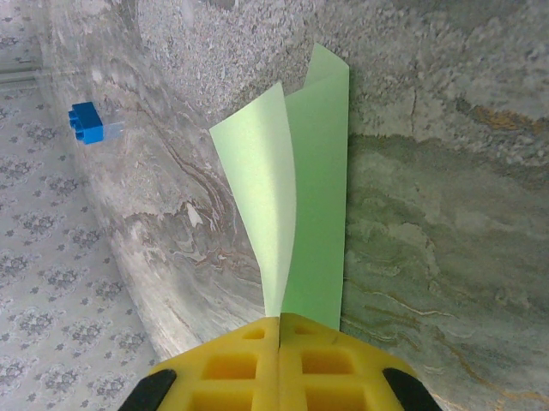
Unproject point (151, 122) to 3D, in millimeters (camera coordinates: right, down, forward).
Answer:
(-88, -59, 236)

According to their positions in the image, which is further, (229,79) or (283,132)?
(229,79)

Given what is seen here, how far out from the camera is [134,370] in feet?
2.196

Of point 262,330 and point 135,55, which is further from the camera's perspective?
point 135,55

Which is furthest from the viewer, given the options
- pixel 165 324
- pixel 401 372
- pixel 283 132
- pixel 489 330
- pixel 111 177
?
pixel 165 324

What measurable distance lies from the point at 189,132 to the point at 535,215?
0.167 metres

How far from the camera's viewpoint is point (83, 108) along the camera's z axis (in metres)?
0.350

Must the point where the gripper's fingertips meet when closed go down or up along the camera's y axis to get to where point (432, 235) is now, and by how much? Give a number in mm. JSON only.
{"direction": "up", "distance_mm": 27}

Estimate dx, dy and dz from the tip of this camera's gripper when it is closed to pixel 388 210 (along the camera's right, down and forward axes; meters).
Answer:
(0.033, -0.034, 0.009)

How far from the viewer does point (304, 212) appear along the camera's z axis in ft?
0.384

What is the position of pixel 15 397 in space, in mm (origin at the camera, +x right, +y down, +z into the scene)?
(-448, 330, 572)

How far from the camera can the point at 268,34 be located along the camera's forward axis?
4.55 inches

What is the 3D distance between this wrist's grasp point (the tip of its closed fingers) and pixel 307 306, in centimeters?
3.9

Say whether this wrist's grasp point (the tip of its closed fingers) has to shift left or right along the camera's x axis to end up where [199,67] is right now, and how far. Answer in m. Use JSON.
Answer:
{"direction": "left", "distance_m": 0.038}

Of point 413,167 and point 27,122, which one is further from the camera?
point 27,122

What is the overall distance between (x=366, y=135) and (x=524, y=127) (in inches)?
1.56

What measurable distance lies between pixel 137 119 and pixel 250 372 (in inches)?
9.23

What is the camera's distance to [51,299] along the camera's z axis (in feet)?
2.048

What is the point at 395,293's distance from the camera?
0.112 m

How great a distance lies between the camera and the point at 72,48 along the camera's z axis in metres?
0.341

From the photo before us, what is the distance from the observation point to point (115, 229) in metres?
0.534

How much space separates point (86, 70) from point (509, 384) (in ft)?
1.288

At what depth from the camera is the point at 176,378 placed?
0.203 feet

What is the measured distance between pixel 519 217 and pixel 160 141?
21.5cm

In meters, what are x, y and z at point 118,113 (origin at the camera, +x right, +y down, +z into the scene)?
(-0.137, -0.081, 0.291)

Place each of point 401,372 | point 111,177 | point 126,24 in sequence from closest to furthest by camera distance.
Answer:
point 401,372
point 126,24
point 111,177
